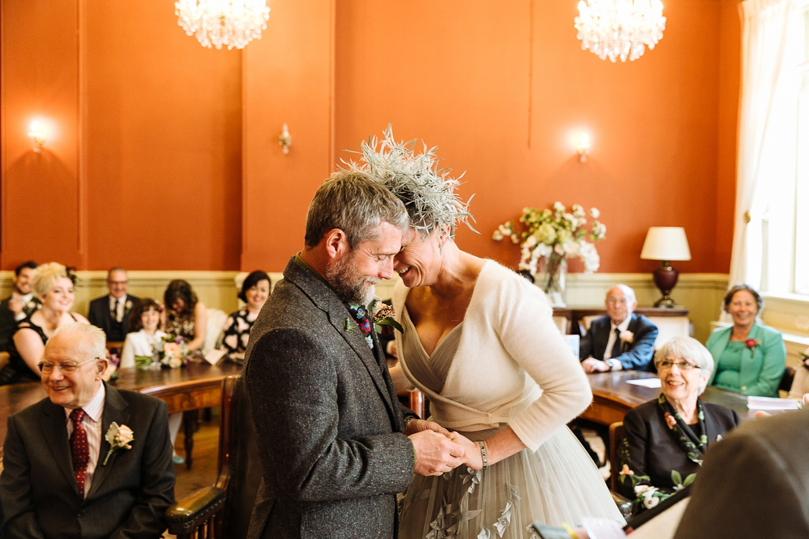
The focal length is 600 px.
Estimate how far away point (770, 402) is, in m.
2.932
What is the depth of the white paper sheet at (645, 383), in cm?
372.1
